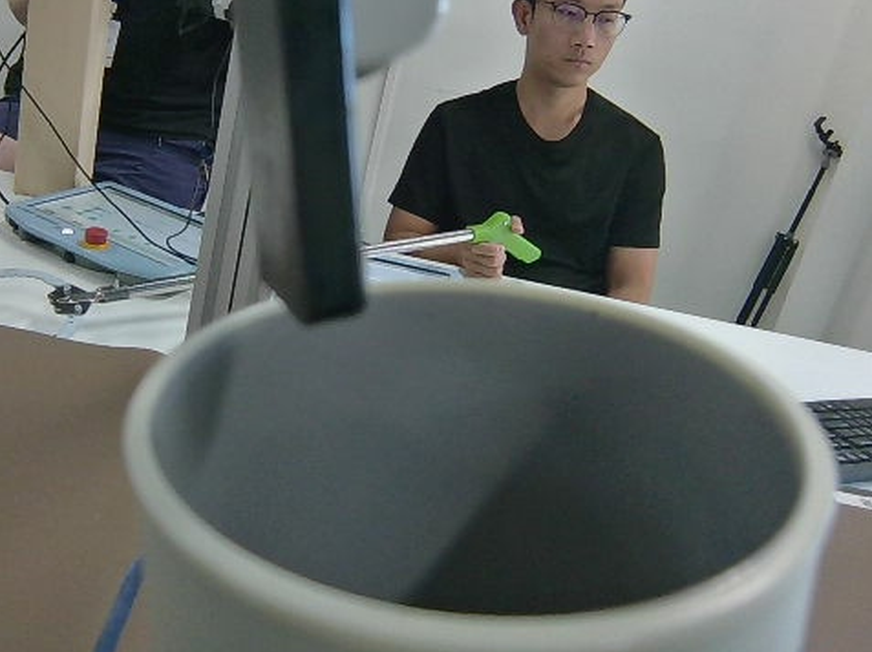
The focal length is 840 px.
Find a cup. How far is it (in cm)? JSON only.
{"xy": [479, 473], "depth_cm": 14.9}
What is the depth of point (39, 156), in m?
1.261
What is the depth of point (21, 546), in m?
0.473
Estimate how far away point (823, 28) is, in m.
2.338
